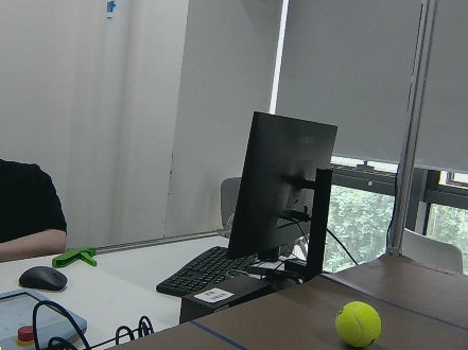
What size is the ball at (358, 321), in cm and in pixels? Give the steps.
True size: about 6.7 cm
Edge pixels: (358, 301), (358, 347)
Apparent size = 347 - 301 = 46 px
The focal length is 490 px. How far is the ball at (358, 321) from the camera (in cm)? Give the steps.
Distance from the camera = focal length * true size / apparent size = 490 * 6.7 / 46 = 71.4 cm
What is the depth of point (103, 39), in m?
2.597
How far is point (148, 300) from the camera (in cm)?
111.7
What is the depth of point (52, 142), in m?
2.652
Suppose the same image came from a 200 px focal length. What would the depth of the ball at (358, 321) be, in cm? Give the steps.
Distance from the camera = focal length * true size / apparent size = 200 * 6.7 / 46 = 29.1 cm
